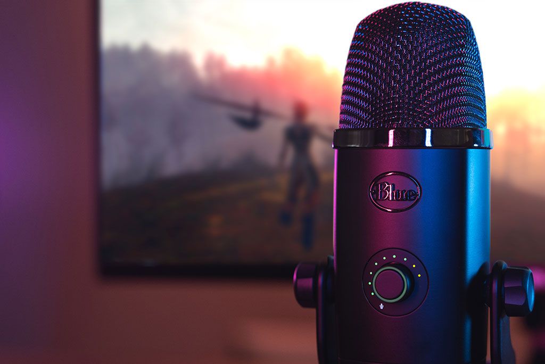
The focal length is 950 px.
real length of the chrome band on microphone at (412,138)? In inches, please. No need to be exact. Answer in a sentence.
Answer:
The estimated length of the chrome band on microphone at (412,138) is 3 inches.
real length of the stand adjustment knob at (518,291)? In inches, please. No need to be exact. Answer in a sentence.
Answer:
The estimated length of the stand adjustment knob at (518,291) is 1 inch.
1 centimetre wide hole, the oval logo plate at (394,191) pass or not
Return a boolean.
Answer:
False
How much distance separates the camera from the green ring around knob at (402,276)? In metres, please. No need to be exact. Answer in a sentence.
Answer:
In camera coordinates, the green ring around knob at (402,276) has a depth of 0.44 metres.
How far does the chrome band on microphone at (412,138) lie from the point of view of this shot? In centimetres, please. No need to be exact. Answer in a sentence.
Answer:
From the lens, the chrome band on microphone at (412,138) is about 44 centimetres away.
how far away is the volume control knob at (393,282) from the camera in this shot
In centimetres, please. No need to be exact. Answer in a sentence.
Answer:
The distance from the camera to the volume control knob at (393,282) is 44 centimetres.
